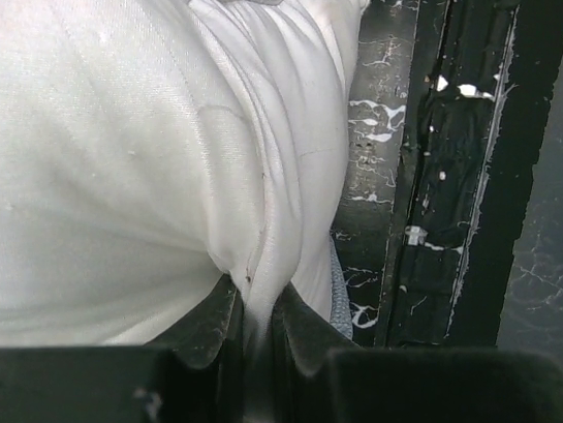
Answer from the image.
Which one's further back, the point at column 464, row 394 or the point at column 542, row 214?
point at column 542, row 214

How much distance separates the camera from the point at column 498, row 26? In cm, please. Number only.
41.6

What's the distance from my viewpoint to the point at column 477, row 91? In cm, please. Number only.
42.5

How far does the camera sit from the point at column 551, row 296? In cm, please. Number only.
45.4

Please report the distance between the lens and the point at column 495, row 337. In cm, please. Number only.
45.9

